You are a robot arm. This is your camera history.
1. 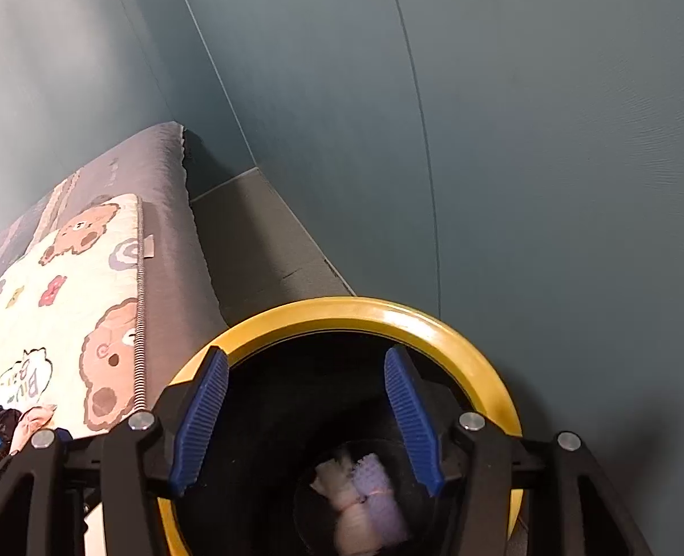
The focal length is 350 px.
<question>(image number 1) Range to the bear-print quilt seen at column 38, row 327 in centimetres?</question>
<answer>42.2</answer>
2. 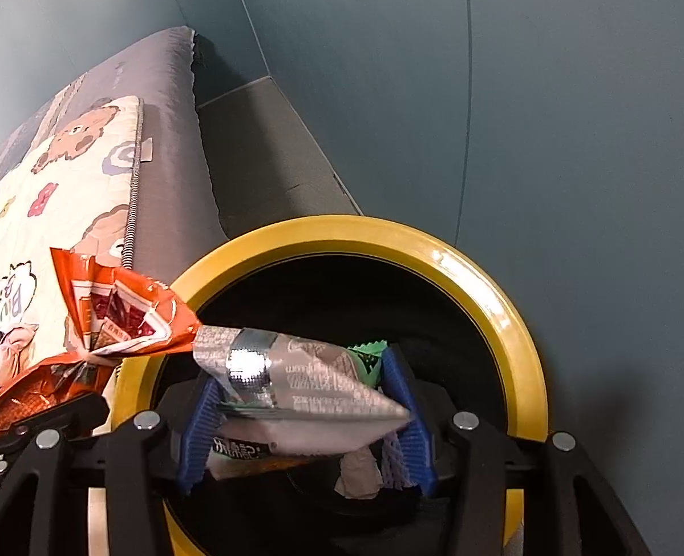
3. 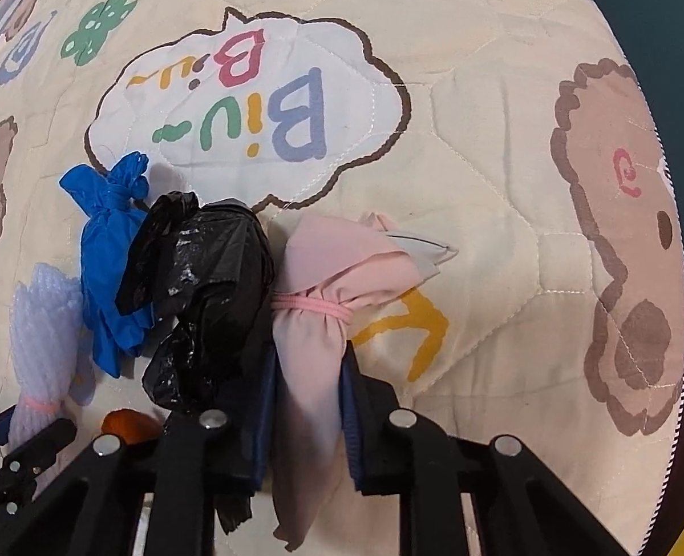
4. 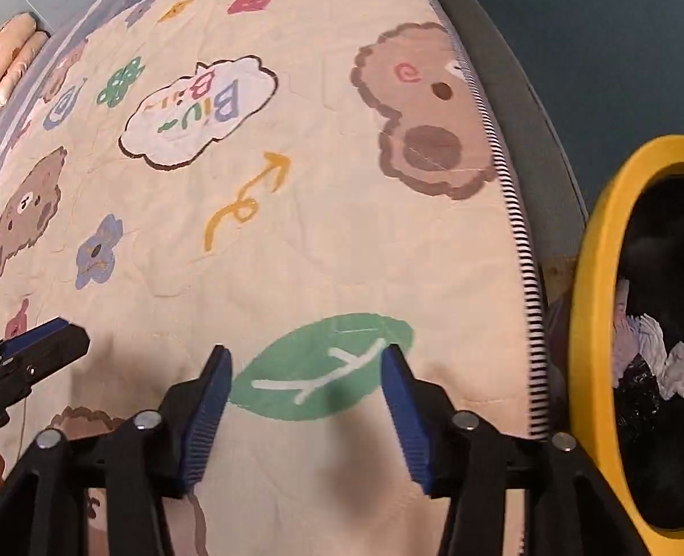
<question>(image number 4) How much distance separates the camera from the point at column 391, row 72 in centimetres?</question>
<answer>23.9</answer>
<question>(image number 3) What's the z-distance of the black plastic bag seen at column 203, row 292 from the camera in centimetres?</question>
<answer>9.9</answer>
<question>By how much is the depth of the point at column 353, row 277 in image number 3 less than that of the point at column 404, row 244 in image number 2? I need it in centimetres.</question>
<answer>11.7</answer>
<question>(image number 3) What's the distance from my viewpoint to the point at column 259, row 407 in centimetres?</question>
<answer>8.3</answer>
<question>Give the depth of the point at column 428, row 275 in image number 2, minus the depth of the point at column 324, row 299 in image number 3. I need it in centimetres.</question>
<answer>11.6</answer>
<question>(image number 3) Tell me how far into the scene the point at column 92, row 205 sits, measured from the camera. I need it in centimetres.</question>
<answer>15.1</answer>
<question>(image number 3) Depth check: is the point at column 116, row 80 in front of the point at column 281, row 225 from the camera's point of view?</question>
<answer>No</answer>
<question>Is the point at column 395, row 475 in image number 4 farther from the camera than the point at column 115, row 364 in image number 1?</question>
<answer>No</answer>
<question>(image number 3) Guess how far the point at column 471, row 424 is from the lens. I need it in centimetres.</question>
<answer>11.7</answer>
